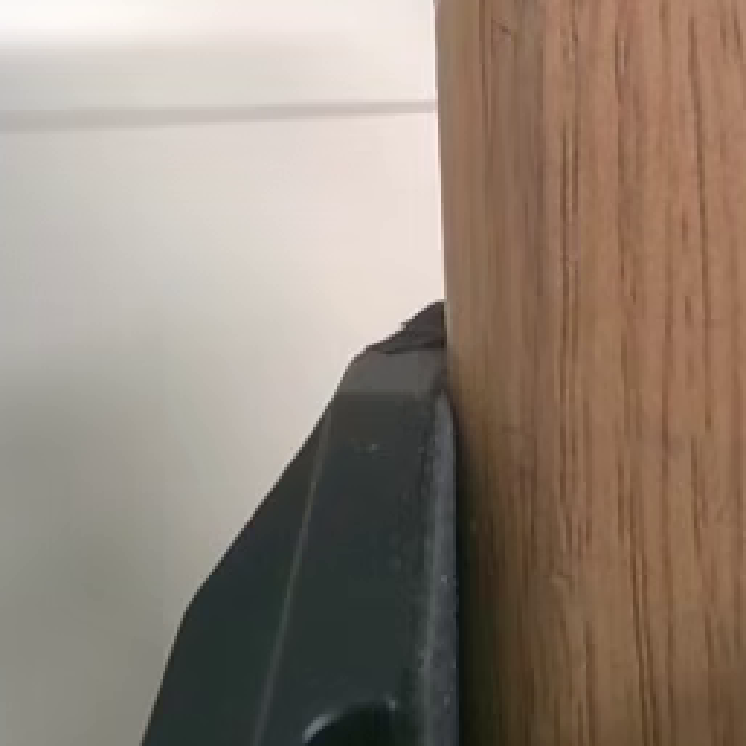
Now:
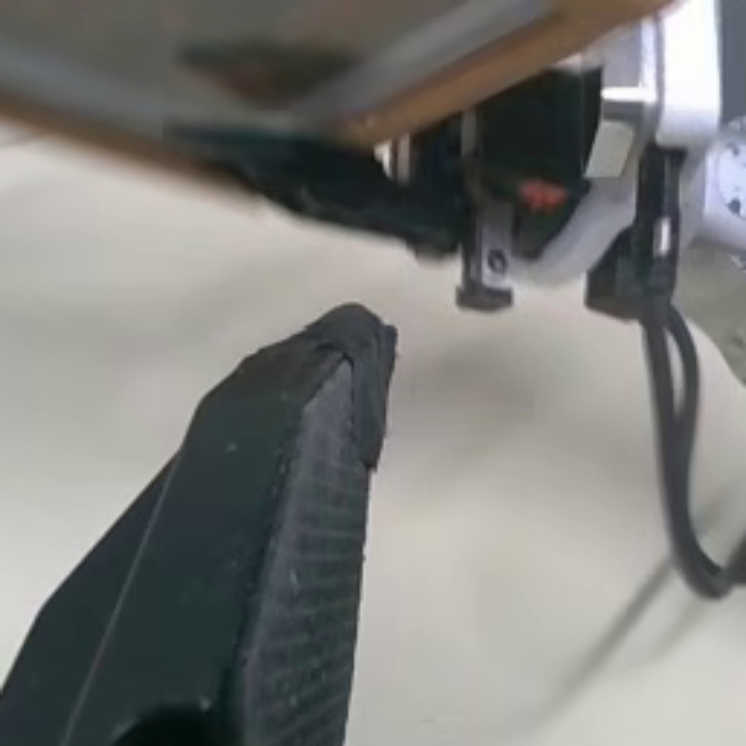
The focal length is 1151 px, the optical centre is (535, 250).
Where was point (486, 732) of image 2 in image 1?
out of view
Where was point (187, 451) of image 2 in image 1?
on the gripper
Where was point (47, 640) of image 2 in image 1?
on the gripper
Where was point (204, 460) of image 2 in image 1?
on the gripper
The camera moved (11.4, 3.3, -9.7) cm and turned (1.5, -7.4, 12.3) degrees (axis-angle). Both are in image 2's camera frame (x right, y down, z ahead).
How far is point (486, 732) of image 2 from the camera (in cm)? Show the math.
In image 1: out of view, so can't triangulate
Depth by eye ≈ 32.0 cm
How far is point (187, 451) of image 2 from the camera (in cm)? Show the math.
In image 1: it moves with the camera, so can't triangulate
Depth by eye ≈ 7.5 cm
